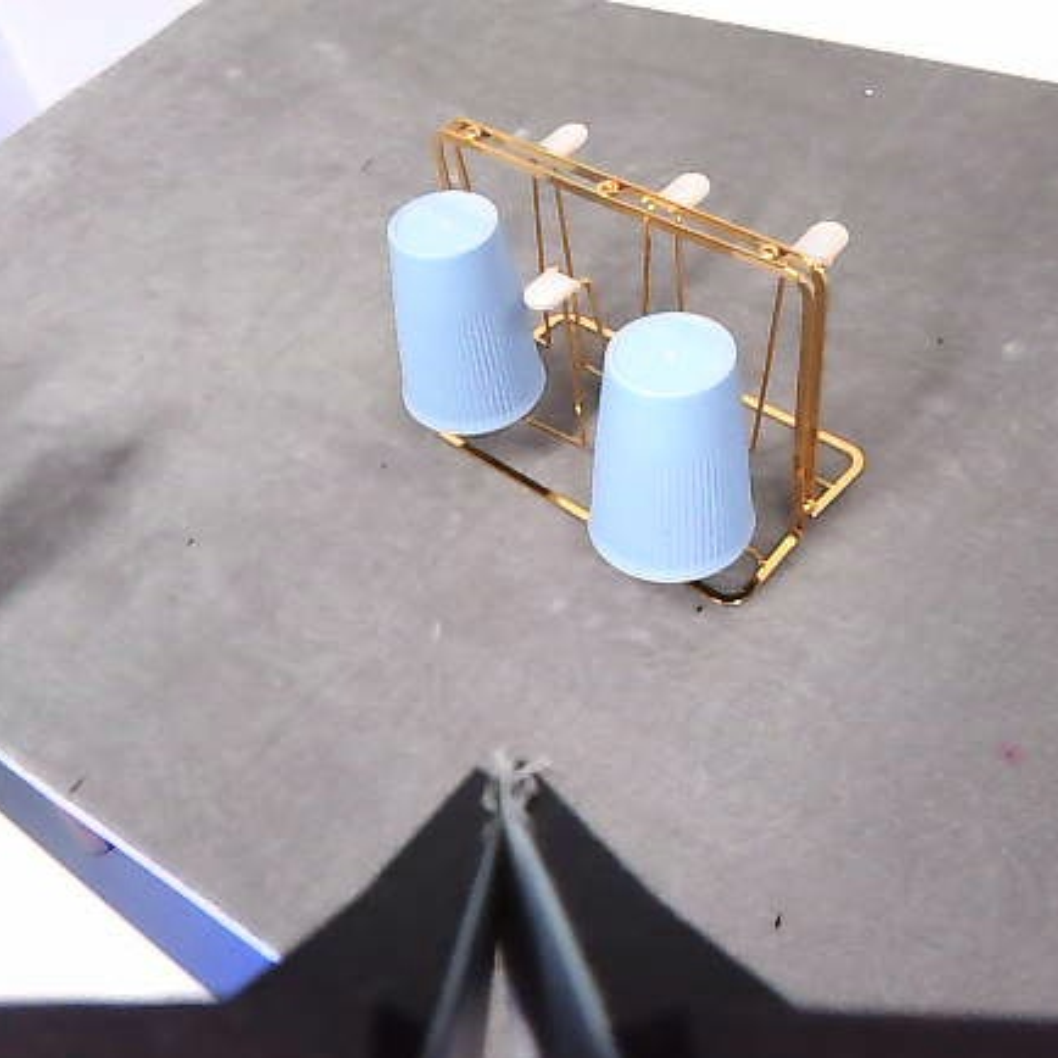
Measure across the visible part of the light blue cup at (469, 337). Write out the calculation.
Real size ≈ 11.7 cm
Opposite edges: (454, 192), (479, 432)
Apparent size = √((479 − 454)² + (432 − 192)²) = 241 px
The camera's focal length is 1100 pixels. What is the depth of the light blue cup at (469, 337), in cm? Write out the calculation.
Distance = focal length × real size ÷ apparent size = 1100 × 11.7 ÷ 241 = 53.4 cm
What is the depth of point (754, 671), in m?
0.538
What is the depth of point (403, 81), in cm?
90.3
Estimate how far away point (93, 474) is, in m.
0.683
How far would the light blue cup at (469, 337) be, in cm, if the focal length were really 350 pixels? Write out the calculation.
Distance = focal length × real size ÷ apparent size = 350 × 11.7 ÷ 241 = 17.0 cm
